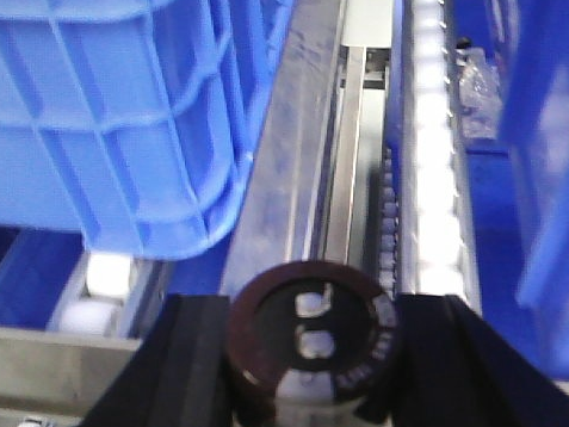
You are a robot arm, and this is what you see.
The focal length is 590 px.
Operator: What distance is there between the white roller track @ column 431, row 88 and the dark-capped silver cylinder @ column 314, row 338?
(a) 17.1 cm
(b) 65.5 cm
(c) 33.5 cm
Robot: c
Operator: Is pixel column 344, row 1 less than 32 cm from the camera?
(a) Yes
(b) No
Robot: b
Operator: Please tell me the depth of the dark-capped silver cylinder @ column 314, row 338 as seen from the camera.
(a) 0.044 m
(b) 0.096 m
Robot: b
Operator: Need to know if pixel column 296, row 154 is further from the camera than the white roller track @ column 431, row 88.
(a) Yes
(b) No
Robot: b
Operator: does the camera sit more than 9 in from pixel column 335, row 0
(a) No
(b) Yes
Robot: b
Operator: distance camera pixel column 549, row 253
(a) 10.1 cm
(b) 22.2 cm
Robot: b
